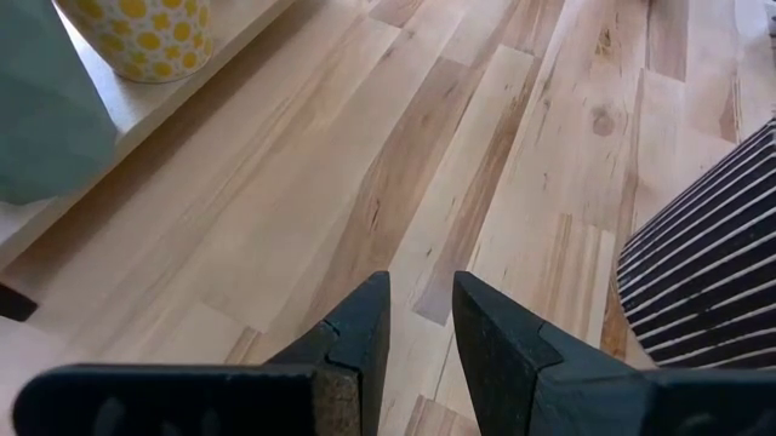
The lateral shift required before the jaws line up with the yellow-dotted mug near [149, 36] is 14 cm left.
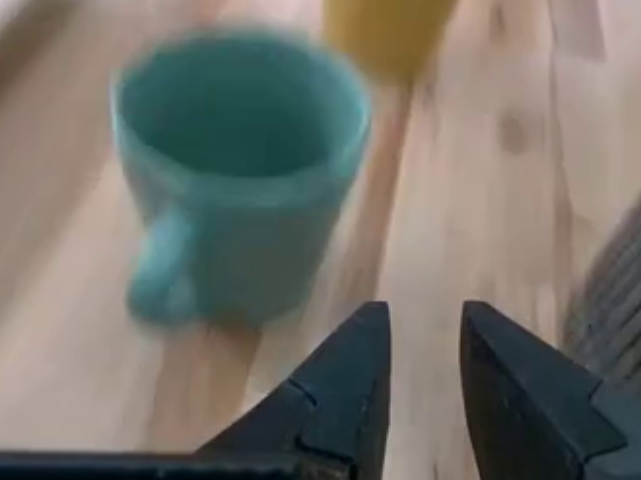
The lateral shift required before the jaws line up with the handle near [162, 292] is 8 cm left.
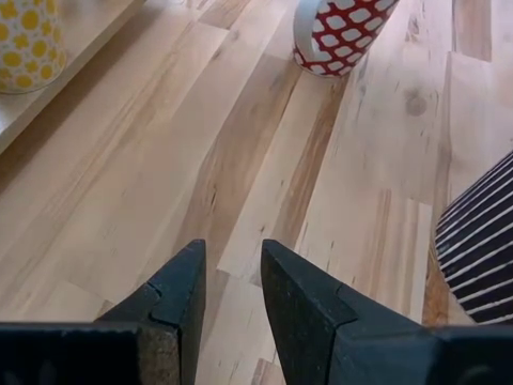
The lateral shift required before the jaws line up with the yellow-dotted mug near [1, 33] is 13 cm left.
